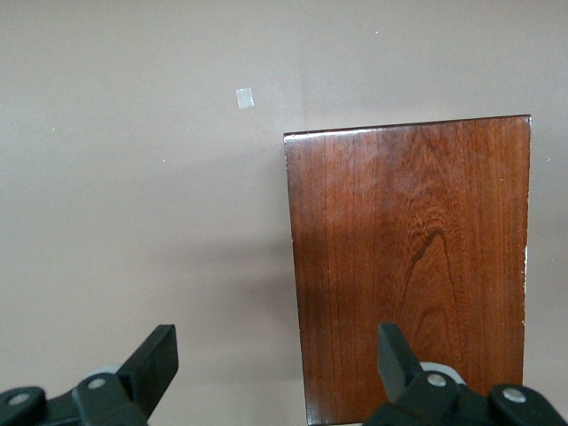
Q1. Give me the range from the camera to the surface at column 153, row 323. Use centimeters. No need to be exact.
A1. 60 centimeters

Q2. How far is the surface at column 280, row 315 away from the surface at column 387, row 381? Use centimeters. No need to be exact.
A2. 48 centimeters

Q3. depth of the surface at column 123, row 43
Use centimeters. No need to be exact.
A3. 53 centimeters

